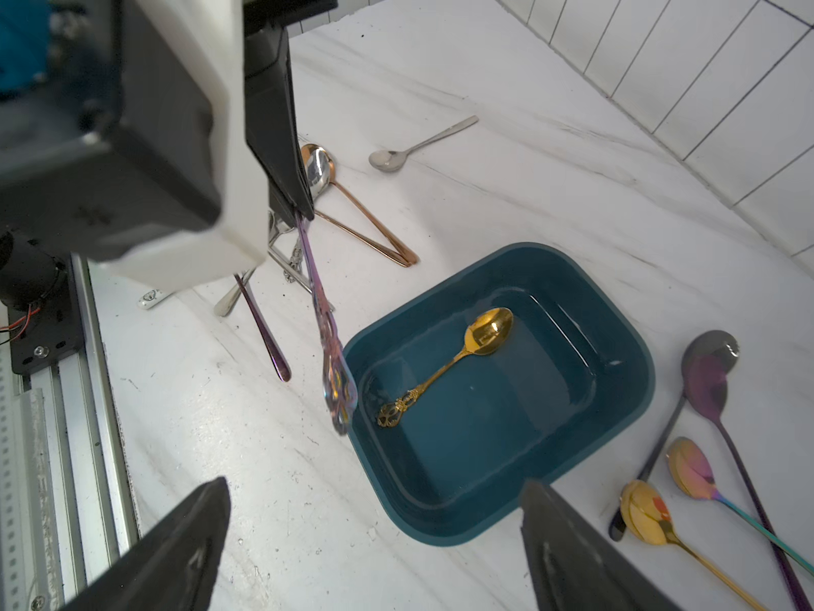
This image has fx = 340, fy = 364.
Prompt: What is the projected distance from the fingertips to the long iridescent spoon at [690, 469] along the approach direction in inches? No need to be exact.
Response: Roughly 5in ahead of the tips.

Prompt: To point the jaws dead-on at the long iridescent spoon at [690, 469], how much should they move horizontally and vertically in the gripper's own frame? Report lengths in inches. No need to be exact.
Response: It's 10in right and 6in down in the gripper's frame.

